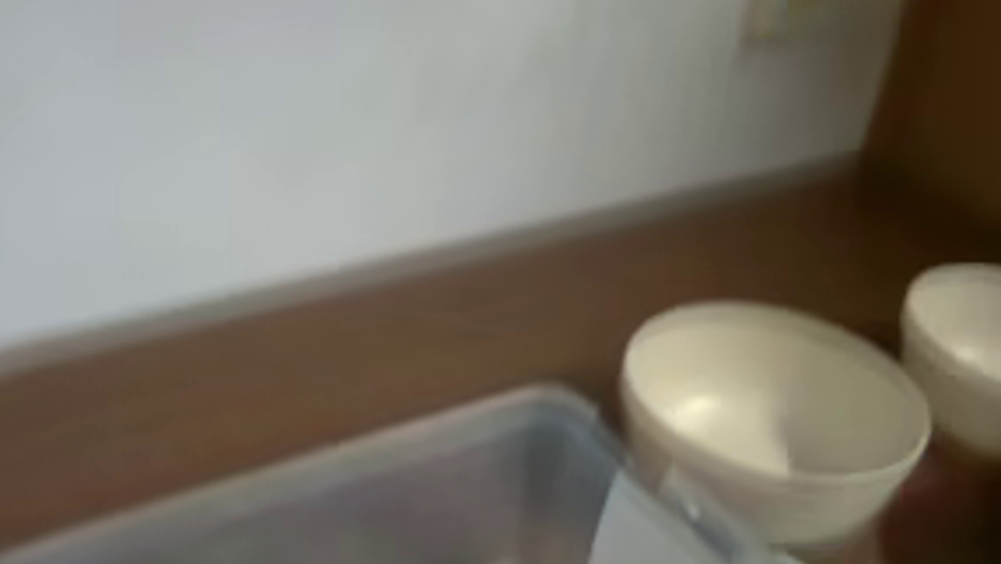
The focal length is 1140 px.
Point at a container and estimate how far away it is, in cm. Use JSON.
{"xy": [778, 415], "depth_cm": 70.3}
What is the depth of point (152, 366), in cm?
68.2
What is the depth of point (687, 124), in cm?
97.6
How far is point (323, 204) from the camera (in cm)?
77.1
